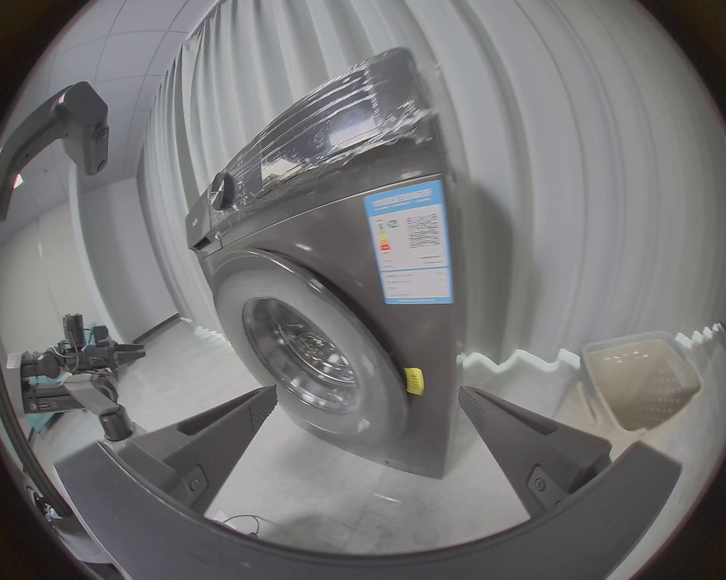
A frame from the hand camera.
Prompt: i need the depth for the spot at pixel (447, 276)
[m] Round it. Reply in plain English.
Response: I'd estimate 0.16 m.

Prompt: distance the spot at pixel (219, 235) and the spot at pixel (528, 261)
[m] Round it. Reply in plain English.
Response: About 0.89 m.

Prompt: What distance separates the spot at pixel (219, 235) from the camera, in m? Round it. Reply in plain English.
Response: About 0.29 m from the camera.

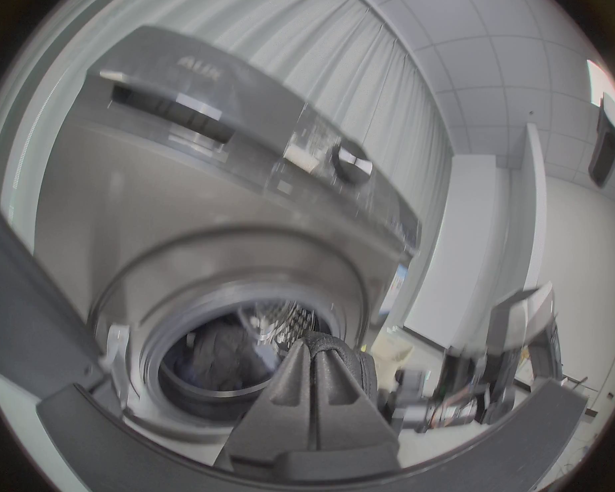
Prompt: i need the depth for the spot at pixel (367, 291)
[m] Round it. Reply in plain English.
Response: I'd estimate 0.29 m.

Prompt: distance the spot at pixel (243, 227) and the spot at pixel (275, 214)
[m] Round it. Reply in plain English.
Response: About 0.03 m.

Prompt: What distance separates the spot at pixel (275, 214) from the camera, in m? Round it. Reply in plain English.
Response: About 0.17 m from the camera.

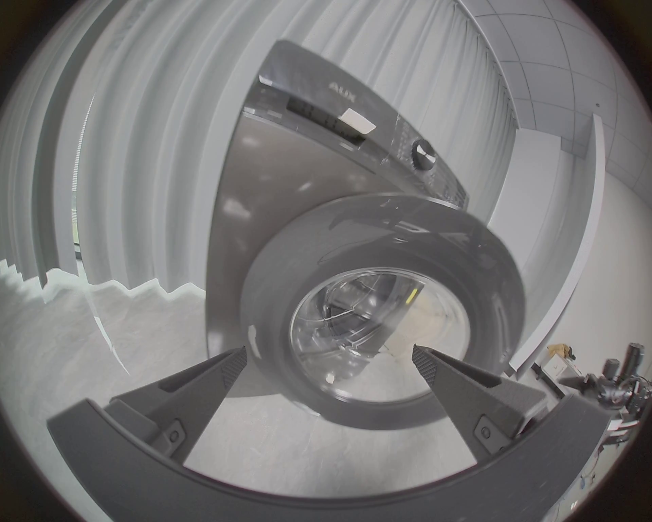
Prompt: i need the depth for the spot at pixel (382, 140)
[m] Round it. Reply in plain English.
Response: I'd estimate 0.23 m.

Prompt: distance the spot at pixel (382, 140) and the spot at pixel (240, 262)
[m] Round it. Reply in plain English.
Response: About 0.29 m.

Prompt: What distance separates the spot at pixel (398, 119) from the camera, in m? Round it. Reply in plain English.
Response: About 0.24 m from the camera.

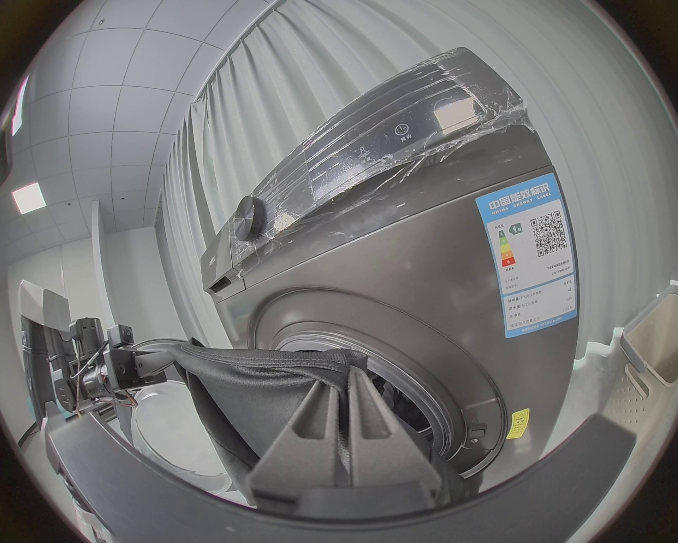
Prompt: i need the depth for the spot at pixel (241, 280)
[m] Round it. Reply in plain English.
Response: I'd estimate 0.28 m.

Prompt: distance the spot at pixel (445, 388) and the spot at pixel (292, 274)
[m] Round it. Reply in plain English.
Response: About 0.21 m.

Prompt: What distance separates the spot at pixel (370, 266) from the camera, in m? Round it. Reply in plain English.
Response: About 0.16 m from the camera.

